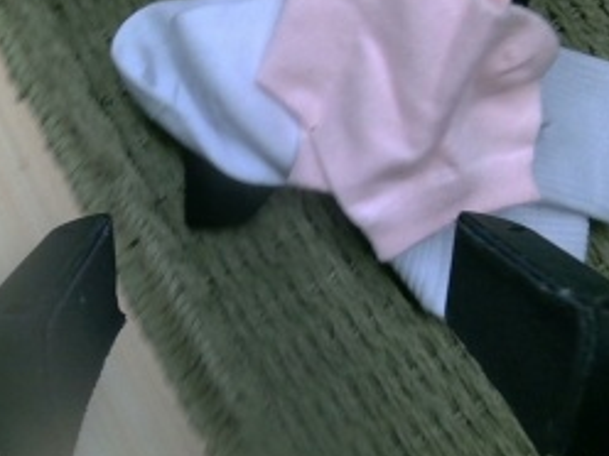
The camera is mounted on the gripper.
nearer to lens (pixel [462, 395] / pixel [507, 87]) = pixel [507, 87]
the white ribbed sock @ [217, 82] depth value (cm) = 21
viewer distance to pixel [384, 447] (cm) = 23
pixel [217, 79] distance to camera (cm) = 21
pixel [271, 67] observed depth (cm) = 21
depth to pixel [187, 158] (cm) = 23
